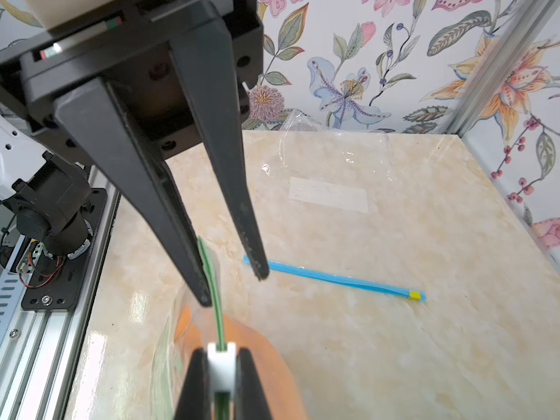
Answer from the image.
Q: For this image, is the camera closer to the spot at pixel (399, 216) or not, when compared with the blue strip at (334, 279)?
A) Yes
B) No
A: B)
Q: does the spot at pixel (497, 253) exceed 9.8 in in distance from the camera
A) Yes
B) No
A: A)
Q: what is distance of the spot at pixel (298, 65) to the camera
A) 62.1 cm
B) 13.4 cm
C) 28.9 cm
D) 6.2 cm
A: A)
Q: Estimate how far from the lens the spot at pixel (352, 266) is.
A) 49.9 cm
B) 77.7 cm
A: A)
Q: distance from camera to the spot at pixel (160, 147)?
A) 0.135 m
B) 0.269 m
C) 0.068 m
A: A)
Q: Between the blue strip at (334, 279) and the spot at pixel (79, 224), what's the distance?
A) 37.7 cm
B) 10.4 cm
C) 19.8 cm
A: A)
